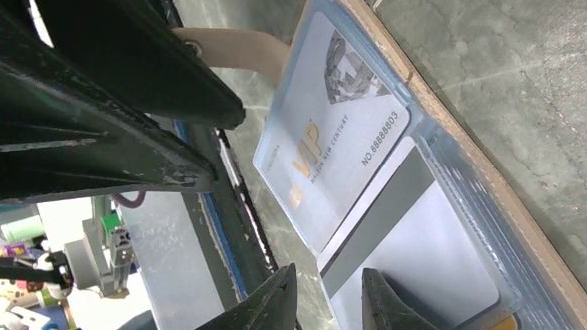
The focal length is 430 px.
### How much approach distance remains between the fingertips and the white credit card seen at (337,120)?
47 mm

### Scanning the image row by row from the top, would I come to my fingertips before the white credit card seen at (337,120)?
no

